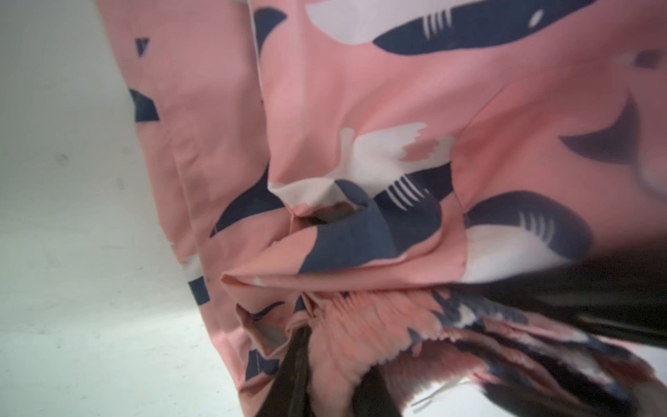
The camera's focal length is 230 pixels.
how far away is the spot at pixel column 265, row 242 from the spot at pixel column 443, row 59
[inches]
3.9
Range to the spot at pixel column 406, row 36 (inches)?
3.4
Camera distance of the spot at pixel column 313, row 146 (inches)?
3.7
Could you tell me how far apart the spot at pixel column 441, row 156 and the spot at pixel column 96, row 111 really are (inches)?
5.3
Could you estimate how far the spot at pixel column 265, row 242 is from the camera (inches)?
4.0
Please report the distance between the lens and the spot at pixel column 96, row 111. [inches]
3.4
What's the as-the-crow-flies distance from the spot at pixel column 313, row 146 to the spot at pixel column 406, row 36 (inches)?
2.0
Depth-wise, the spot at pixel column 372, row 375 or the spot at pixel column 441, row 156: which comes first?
spot at pixel column 372, row 375
